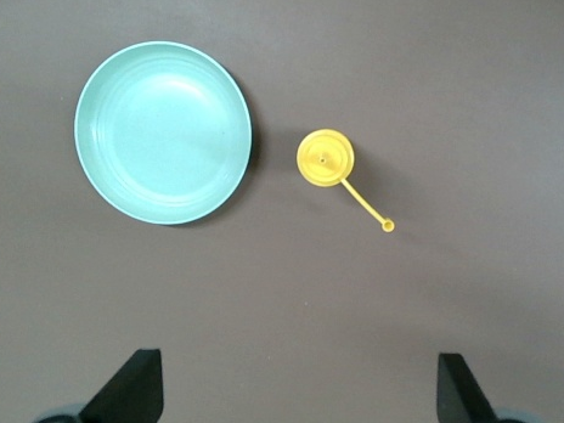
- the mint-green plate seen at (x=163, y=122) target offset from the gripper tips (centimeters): 18 to the left, 9 up and 38 forward
